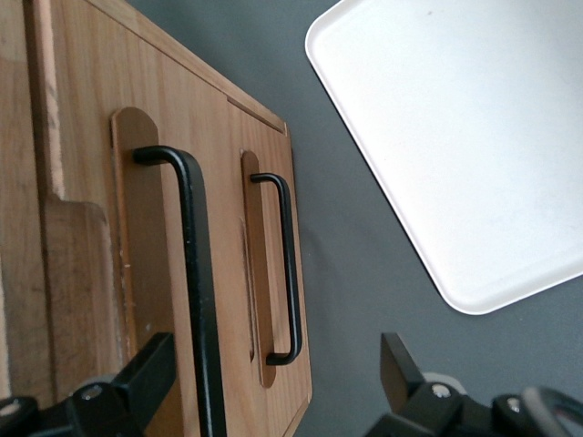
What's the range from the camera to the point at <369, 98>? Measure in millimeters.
407 millimeters.
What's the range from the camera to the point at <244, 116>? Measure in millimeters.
318 millimeters.
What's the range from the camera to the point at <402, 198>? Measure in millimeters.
399 millimeters.
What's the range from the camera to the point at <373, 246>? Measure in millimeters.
414 millimeters.
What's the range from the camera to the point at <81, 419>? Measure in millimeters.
85 millimeters.
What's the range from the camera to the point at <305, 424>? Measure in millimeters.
449 millimeters.
